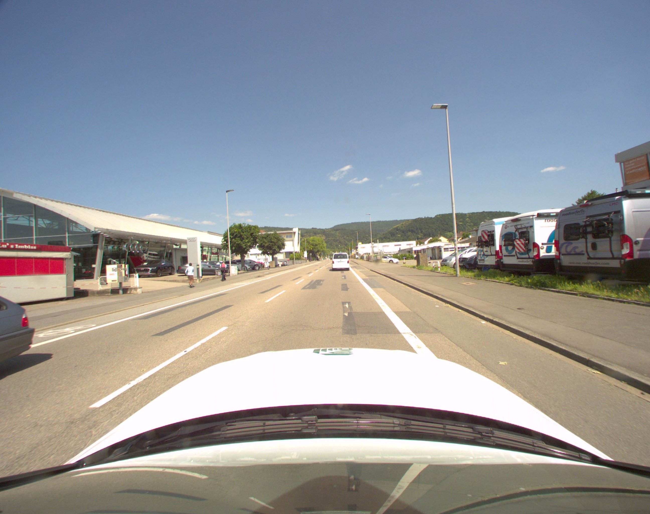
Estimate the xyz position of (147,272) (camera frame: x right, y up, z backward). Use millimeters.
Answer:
(-16789, -1505, -22386)

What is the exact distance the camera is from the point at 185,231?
129 ft

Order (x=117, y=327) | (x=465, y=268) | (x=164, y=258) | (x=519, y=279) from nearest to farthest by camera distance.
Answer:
(x=117, y=327), (x=519, y=279), (x=465, y=268), (x=164, y=258)

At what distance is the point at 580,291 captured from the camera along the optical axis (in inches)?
258

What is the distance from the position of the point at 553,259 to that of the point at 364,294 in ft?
20.9

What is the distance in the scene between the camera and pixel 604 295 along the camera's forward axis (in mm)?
5935

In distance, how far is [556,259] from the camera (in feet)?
26.1

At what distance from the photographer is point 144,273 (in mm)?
22278

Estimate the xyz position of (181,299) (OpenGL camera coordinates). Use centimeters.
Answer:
(-732, -212, -1205)

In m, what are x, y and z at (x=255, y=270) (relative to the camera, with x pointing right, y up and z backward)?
(-10.35, -2.03, -33.95)

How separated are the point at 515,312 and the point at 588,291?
8.58ft

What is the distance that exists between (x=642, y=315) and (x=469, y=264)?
1066 centimetres

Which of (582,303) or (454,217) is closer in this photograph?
(582,303)

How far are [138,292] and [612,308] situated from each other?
1948 cm

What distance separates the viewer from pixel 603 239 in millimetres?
6533

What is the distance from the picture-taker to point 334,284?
13778 mm

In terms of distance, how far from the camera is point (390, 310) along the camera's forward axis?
6.86 metres

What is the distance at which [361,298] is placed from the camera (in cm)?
878

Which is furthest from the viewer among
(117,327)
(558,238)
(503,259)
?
(503,259)

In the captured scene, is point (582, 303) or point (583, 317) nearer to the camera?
point (583, 317)

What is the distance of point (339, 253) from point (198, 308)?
18.3m

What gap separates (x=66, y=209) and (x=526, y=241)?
3404 centimetres
